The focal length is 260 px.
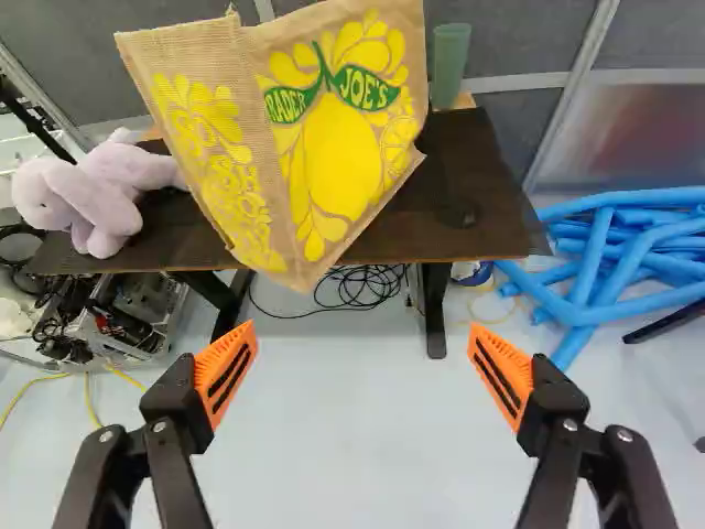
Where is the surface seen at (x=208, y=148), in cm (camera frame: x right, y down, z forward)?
(-18.4, -15.0, 31.1)

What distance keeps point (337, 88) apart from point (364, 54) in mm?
78

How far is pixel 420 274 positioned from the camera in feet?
3.88

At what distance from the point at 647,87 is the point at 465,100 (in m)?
0.59

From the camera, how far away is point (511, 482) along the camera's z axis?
2.539 ft

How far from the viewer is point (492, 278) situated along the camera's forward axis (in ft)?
3.69

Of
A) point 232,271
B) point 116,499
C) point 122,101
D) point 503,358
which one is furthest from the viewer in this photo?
point 232,271

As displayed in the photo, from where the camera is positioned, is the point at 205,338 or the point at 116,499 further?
the point at 205,338

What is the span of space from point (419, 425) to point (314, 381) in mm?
406

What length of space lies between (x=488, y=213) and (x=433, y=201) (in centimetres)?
10.7

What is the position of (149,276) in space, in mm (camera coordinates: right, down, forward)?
(-859, 7, 1046)

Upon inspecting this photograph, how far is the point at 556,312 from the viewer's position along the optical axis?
90.4 cm

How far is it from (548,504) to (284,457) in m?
1.02

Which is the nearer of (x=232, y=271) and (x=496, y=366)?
(x=496, y=366)

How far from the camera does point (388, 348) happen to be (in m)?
1.04

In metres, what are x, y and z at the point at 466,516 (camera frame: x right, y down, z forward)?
(0.298, 0.698, 0.744)

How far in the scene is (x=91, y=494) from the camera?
0.261ft

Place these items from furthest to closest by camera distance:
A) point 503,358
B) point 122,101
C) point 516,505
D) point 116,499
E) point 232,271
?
point 232,271
point 122,101
point 516,505
point 503,358
point 116,499

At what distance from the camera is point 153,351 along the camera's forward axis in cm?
103.3

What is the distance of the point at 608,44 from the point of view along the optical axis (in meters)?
0.72

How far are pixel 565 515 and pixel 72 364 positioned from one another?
164.1 centimetres

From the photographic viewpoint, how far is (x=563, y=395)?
11.5 cm
